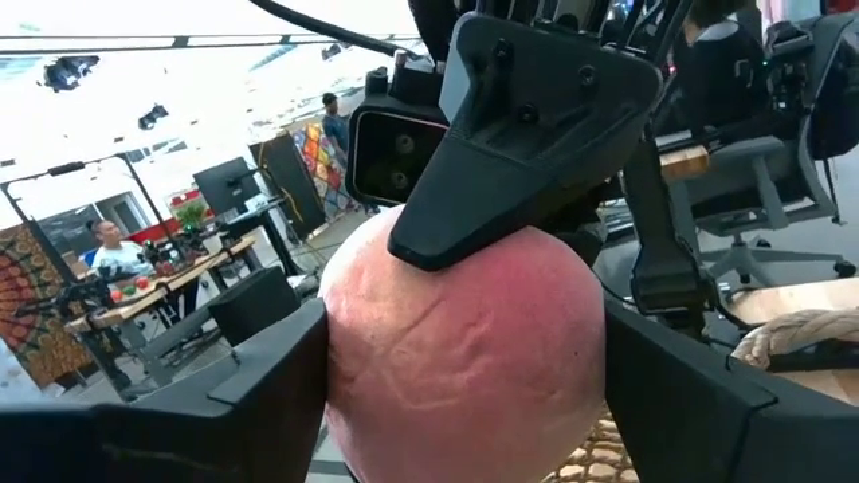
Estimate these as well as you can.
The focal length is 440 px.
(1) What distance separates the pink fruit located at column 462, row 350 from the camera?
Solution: About 8.5 cm.
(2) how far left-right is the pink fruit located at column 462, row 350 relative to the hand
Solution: Left by 0.4 cm.
